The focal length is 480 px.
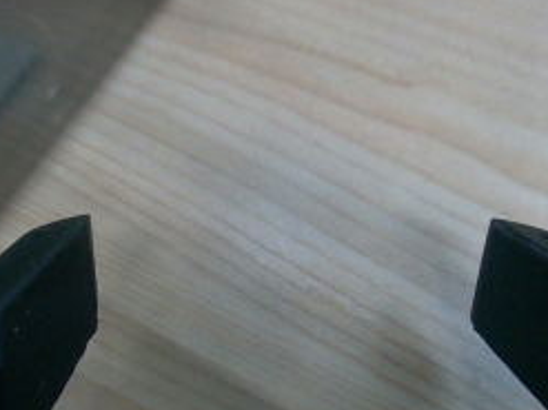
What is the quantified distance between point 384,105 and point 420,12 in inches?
1.67

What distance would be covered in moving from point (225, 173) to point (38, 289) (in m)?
0.074

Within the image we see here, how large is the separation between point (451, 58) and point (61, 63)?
12.5cm

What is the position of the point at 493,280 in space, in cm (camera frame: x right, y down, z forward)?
(3.9, 1.4, 8.9)

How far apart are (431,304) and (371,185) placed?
0.117 feet

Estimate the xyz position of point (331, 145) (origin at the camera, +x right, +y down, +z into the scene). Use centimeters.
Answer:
(1.6, -1.7, 14.1)

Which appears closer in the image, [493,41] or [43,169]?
[43,169]

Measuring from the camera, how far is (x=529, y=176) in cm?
13.9

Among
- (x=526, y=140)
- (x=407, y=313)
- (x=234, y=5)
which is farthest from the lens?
(x=234, y=5)

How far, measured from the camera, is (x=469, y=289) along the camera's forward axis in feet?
0.403

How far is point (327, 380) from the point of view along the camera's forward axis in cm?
11.1

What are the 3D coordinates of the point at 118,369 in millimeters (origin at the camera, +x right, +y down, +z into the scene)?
(-37, 39, 109)

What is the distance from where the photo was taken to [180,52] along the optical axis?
0.156 m

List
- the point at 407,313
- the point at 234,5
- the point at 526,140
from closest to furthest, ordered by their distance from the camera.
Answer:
the point at 407,313 < the point at 526,140 < the point at 234,5

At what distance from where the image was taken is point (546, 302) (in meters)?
0.077

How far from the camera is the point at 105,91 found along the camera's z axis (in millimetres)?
147

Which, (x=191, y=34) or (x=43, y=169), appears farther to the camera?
(x=191, y=34)

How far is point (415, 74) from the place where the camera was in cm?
15.5

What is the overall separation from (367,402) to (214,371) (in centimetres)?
3.6

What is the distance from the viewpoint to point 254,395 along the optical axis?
0.108m

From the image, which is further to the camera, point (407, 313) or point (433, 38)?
point (433, 38)

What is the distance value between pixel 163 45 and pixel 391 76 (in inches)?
2.90

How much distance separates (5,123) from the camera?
140 millimetres
